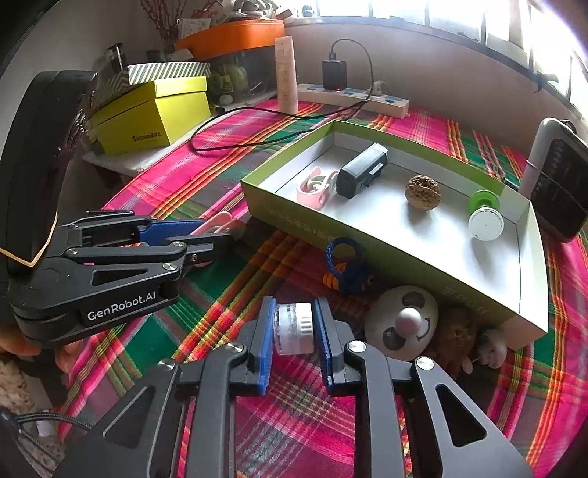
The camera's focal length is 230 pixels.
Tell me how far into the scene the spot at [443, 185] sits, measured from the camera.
About 0.190 m

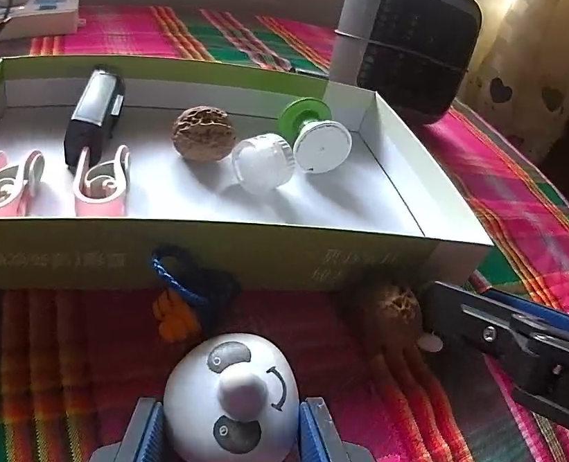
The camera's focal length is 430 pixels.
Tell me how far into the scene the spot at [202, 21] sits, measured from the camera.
About 0.443 m

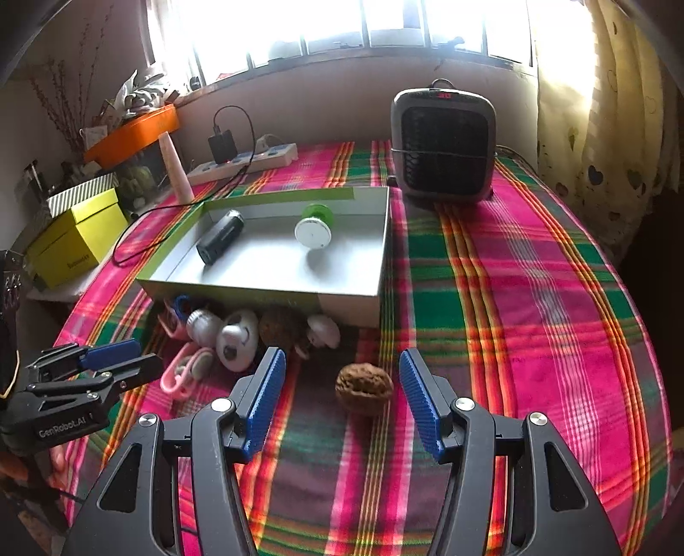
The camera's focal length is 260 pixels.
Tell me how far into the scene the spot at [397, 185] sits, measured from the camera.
About 0.323 m

